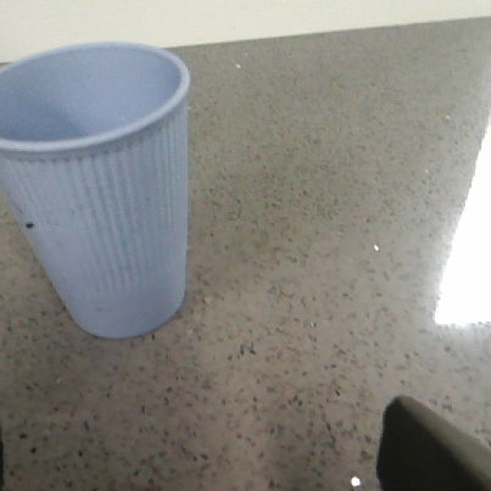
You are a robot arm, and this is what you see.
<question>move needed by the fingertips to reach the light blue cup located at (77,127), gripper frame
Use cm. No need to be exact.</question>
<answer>5 to the left, 4 up, 17 forward</answer>
